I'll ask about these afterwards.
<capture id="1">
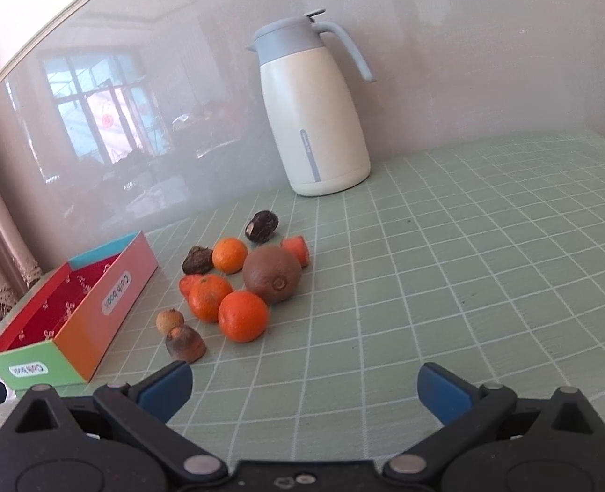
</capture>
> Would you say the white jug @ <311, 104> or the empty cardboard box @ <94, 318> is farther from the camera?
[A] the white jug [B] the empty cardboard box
A
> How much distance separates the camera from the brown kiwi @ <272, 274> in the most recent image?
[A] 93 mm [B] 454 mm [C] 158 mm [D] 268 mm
D
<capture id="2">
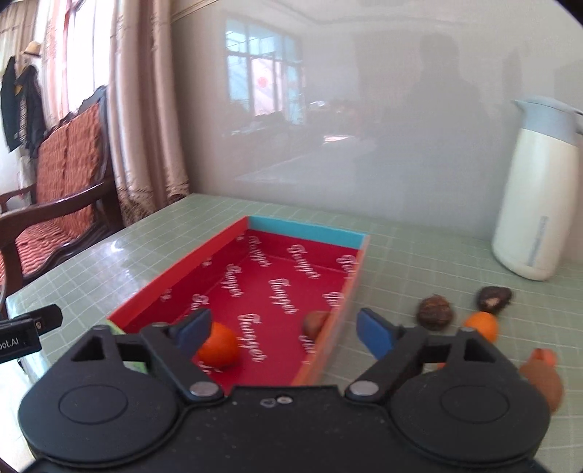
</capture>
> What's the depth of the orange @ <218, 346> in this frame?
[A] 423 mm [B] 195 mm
B
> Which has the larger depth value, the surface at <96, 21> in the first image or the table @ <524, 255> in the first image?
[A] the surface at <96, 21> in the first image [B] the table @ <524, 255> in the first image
A
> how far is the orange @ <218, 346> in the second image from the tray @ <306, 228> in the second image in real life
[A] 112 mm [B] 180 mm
B
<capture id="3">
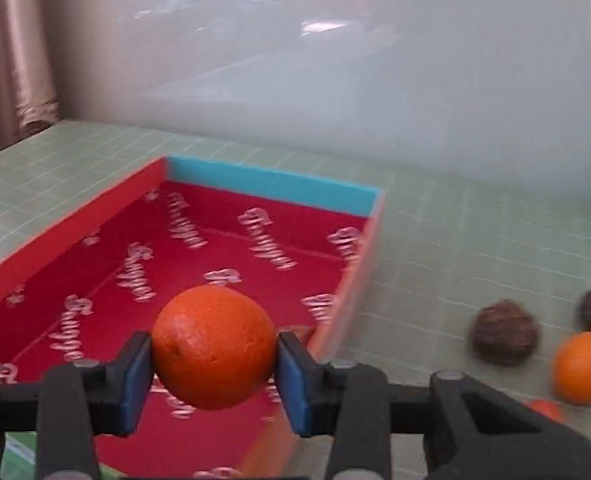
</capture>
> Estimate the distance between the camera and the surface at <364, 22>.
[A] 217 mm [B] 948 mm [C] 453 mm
C
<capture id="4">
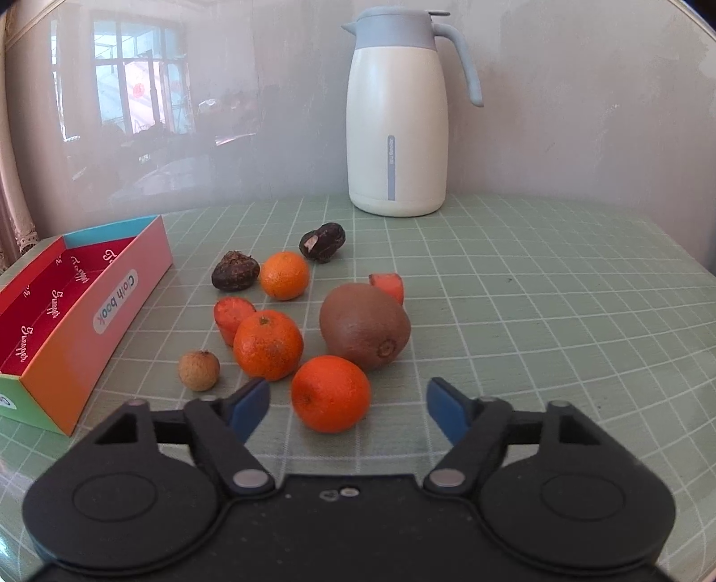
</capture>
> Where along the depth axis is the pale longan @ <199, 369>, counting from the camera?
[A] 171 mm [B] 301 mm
A
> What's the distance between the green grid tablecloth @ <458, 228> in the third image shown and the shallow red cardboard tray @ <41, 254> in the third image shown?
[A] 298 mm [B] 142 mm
A
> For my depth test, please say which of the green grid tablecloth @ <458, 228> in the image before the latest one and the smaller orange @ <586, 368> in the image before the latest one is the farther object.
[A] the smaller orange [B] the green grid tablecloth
B
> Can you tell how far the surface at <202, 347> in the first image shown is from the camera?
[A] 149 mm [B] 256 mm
B
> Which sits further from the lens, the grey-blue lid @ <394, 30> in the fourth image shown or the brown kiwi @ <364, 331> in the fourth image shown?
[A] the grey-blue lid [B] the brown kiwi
A
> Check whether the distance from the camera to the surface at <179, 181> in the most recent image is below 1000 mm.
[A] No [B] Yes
B
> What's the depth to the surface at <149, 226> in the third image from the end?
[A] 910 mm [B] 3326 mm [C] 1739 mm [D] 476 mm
D
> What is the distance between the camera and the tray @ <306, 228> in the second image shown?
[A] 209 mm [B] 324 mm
B
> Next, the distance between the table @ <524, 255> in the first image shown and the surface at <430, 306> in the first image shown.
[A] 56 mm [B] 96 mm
B
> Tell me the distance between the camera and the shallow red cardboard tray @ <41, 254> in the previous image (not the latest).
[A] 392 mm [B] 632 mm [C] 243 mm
C
